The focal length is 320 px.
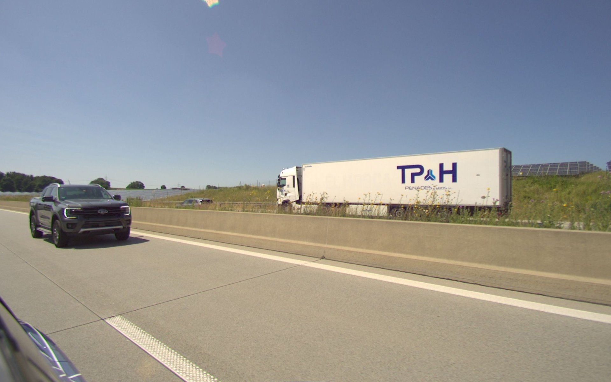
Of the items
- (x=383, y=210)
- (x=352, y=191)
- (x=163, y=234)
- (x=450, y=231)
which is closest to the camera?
(x=450, y=231)

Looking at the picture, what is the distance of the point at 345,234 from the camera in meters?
6.73

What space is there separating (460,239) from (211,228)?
23.7 ft

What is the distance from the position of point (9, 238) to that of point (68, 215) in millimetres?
1879

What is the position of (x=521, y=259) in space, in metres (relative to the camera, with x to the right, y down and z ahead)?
(3.27, 1.01, 4.70)

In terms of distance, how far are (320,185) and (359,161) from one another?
4.41 m

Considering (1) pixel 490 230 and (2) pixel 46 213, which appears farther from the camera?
(2) pixel 46 213

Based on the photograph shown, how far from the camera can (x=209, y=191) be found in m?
60.2

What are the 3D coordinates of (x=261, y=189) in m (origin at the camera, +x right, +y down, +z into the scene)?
(-6.37, -0.11, 51.57)

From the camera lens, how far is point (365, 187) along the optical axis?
21173mm

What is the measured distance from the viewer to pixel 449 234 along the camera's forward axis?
17.7 feet

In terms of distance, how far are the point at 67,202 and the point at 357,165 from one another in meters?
16.0

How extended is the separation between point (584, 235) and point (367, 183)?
1684 cm

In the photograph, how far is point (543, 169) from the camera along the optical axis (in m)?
15.0

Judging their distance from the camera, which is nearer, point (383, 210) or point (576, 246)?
point (576, 246)

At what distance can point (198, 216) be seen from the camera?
1066cm

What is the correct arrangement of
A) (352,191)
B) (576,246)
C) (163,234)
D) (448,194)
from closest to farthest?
(576,246), (448,194), (163,234), (352,191)

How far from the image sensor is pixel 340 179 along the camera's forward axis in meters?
22.4

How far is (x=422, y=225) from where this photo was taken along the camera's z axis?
5694mm

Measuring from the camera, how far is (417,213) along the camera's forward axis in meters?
6.86

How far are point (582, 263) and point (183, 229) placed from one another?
34.0 feet

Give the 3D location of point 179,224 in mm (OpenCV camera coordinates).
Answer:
(-4338, 1205, 11337)

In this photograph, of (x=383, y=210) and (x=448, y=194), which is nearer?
(x=448, y=194)
